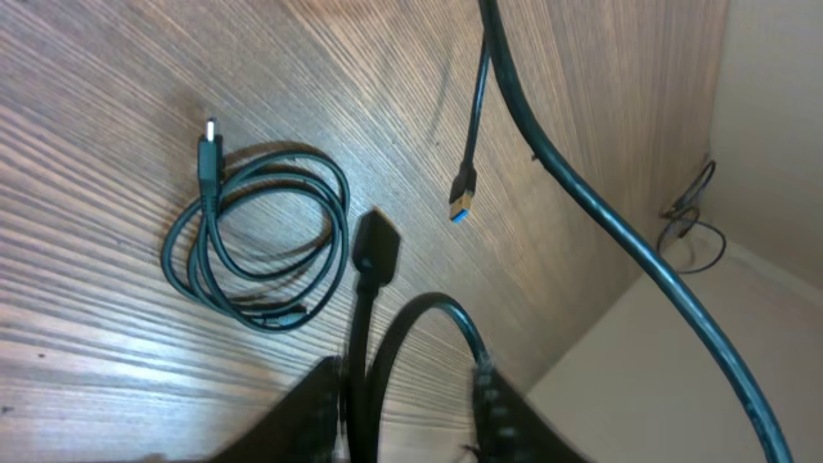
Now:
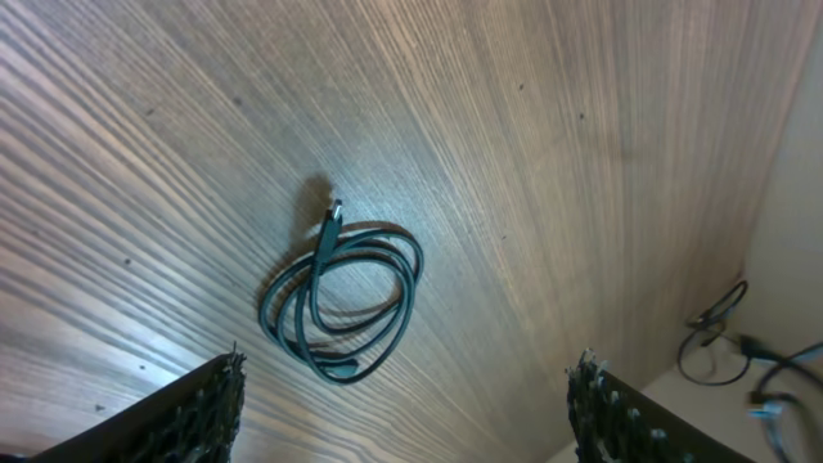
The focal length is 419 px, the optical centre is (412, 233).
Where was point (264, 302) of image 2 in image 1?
[165, 257]
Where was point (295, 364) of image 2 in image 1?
[227, 321]
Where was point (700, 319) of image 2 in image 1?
[672, 208]
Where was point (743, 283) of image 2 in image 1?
[712, 163]
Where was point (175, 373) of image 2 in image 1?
[89, 355]
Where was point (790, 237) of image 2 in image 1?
[751, 102]
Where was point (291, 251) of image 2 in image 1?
[179, 192]
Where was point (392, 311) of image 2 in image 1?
[328, 246]
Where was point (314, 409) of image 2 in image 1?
[274, 366]
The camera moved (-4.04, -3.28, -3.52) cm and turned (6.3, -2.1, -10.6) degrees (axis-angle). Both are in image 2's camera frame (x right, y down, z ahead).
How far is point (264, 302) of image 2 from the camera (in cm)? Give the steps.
In image 1: (165, 257)
Lens distortion: small
Corrected for the turn = (165, 257) rotated by (-6.3, 2.1, 10.6) degrees = (179, 258)
Shift in x = 179 - 264 = -85 px
Pixels from centre = 179 - 412 = -233 px
Depth = (focal length * move right - pixels from centre * move ahead) / shift = (419 * (-4.04) - (-233) * (-3.52)) / (-85) = (-1692.76 - 820.16) / (-85) = -2512.92 / (-85) = 29.6 cm
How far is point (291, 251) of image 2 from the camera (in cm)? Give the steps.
In image 1: (179, 192)
Lens distortion: small
Corrected for the turn = (179, 192) rotated by (-6.3, 2.1, 10.6) degrees = (208, 199)
Shift in x = 208 - 291 = -83 px
Pixels from centre = 208 - 412 = -204 px
Depth = (focal length * move right - pixels from centre * move ahead) / shift = (419 * (-4.04) - (-204) * (-3.52)) / (-83) = (-1692.76 - 718.08) / (-83) = -2410.84 / (-83) = 29.0 cm
